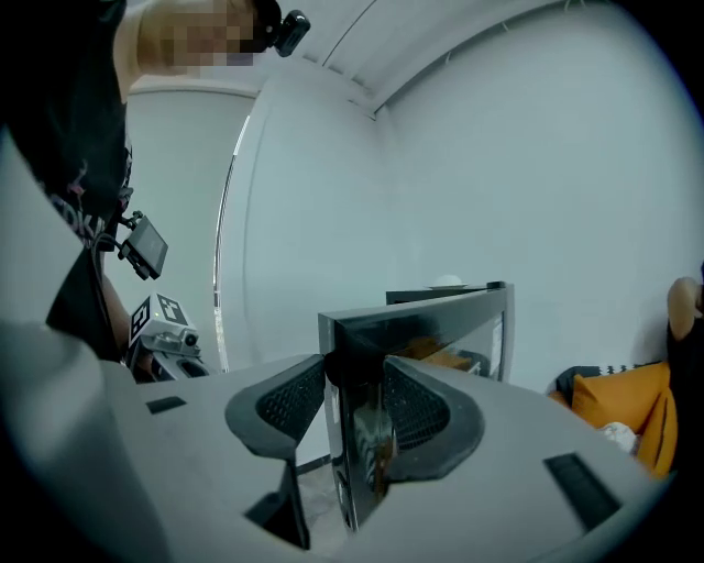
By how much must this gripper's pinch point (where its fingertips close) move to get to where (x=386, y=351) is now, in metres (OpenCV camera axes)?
(0.031, -0.001, 0.003)

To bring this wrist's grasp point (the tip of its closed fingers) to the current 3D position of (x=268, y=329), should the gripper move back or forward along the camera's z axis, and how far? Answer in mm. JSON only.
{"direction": "forward", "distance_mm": 534}

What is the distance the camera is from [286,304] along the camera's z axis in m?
0.695

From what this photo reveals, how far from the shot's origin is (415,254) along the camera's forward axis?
1024 millimetres

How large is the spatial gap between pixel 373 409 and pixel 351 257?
83.6 cm

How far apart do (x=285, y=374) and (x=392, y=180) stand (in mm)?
1434

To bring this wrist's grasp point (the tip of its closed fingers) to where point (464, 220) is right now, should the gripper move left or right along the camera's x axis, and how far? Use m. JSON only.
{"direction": "right", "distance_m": 0.634}

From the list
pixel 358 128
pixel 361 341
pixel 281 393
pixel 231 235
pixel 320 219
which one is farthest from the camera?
pixel 358 128

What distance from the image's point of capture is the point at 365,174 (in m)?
1.052

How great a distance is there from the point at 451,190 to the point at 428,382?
1.123 m

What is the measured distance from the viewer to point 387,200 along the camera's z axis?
44.93 inches

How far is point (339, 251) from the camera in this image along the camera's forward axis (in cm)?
87.5

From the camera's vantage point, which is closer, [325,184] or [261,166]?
[261,166]

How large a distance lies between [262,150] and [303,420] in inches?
40.37

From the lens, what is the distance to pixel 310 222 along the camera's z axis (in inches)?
31.21

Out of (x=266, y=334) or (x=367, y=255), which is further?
(x=367, y=255)

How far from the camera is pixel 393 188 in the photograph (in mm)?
1190

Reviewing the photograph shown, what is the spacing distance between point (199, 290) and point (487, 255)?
52.47 inches

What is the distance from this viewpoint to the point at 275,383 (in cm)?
6.5

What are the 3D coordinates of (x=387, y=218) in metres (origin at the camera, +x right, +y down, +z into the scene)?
(0.252, -0.414, 1.117)

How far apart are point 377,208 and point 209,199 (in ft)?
3.201

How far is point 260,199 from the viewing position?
2.147ft

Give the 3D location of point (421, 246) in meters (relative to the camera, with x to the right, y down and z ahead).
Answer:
(0.442, -0.191, 0.993)

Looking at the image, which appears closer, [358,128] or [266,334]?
[266,334]

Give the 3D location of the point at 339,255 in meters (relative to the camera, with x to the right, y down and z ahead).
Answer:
(-0.066, -0.114, 0.873)

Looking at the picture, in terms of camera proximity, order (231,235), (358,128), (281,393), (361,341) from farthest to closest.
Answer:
(358,128)
(231,235)
(361,341)
(281,393)

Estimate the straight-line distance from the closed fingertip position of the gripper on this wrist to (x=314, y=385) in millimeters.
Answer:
27
